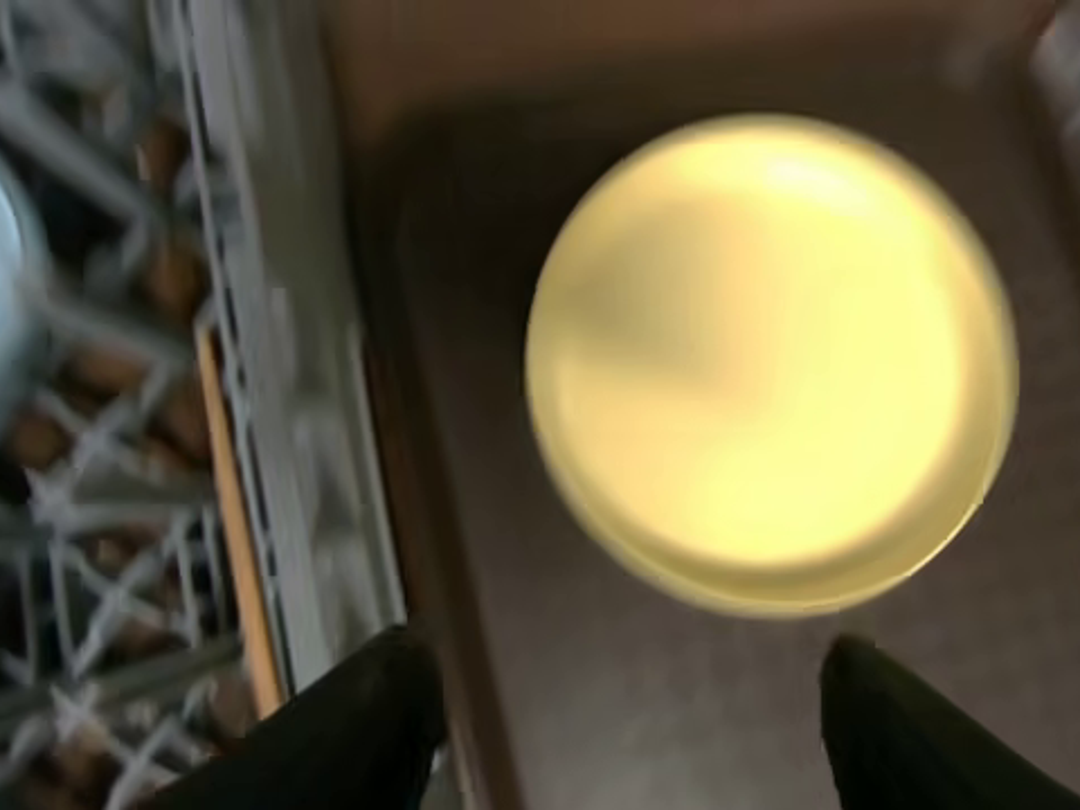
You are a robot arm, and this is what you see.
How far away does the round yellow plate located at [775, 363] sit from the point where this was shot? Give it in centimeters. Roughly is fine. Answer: 30 cm
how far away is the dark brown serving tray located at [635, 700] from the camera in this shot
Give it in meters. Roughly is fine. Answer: 0.27 m
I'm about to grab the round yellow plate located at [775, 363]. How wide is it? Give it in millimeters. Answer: 197 mm
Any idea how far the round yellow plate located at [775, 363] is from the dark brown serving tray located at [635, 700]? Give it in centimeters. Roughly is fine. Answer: 14 cm
